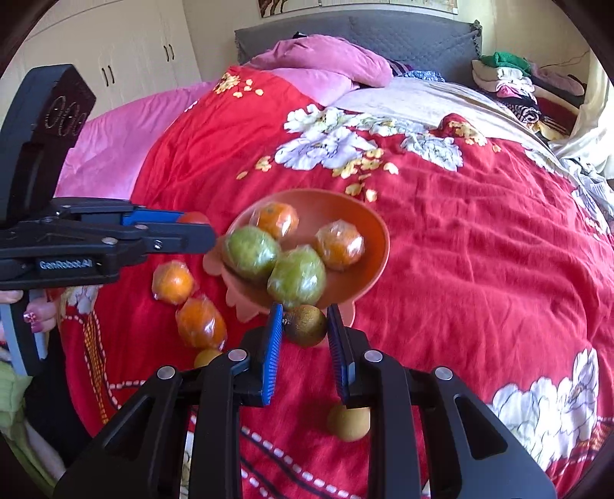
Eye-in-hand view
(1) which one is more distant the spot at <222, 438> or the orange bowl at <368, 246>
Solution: the orange bowl at <368, 246>
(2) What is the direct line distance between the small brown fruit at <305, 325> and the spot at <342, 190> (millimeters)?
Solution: approx. 190 mm
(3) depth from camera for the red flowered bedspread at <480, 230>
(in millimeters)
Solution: approx. 177 mm
